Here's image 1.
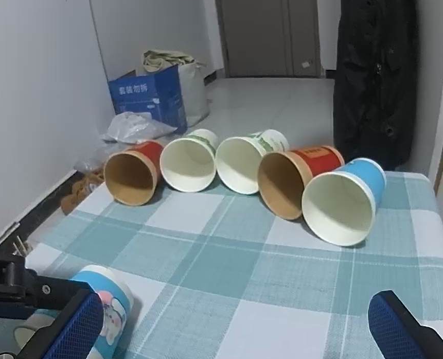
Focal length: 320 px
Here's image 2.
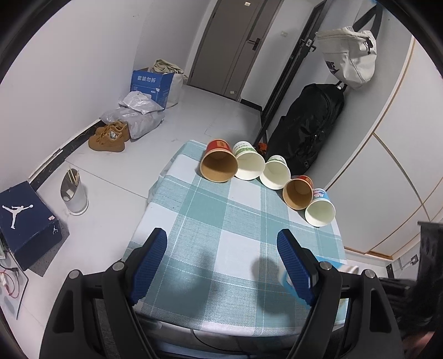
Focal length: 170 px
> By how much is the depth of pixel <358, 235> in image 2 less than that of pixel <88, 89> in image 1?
674 millimeters
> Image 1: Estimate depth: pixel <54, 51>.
1122 millimeters
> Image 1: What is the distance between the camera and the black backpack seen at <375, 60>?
468 millimeters
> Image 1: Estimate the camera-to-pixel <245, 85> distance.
2416 millimeters
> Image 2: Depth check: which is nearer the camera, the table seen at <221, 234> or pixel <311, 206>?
The table seen at <221, 234>
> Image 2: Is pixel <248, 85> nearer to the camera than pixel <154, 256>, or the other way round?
Pixel <154, 256>
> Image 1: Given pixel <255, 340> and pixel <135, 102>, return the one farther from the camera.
Pixel <135, 102>
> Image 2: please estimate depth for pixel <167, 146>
1046 millimeters
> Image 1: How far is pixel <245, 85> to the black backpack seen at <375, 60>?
2021 millimeters
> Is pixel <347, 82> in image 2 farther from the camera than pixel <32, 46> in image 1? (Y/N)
N
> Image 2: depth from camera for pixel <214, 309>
172 millimeters
